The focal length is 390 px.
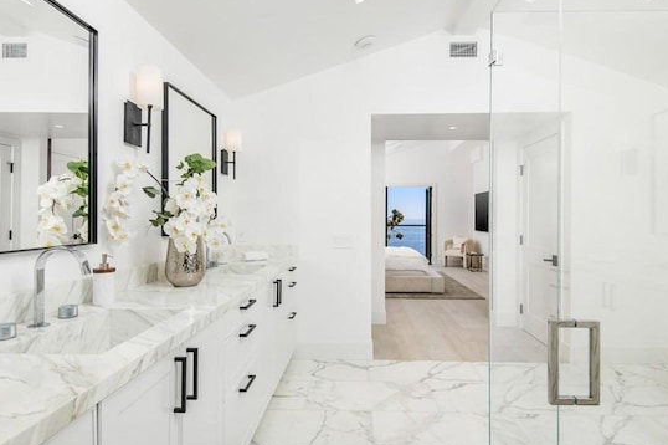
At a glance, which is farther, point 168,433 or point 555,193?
point 555,193

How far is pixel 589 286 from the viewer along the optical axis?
1324 millimetres

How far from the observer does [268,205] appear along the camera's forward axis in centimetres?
345

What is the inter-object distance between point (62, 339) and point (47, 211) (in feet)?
1.49

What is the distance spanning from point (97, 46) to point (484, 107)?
2773 mm

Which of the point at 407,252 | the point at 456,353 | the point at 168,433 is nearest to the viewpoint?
the point at 168,433

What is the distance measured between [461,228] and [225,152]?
26.2ft

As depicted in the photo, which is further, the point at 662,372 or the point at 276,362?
the point at 276,362

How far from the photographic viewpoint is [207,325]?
145 centimetres

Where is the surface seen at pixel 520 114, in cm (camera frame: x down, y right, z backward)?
(-45, 78, -160)

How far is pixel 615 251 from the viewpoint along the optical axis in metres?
1.29

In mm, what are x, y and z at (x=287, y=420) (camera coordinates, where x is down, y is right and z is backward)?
(1184, -276, -2364)

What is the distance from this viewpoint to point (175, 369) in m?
1.24

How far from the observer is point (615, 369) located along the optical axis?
4.18 feet

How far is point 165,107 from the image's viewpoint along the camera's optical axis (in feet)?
7.54

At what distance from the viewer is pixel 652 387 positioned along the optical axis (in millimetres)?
1204

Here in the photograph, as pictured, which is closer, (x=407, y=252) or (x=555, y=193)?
(x=555, y=193)

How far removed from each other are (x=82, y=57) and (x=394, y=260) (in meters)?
6.21

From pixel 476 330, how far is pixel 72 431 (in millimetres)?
4064

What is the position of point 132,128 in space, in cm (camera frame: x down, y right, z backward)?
(-45, -97, -192)

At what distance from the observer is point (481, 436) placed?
2177mm

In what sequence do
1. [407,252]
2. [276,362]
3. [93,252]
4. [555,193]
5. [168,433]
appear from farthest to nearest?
[407,252], [276,362], [93,252], [555,193], [168,433]

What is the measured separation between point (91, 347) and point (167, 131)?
4.29 feet
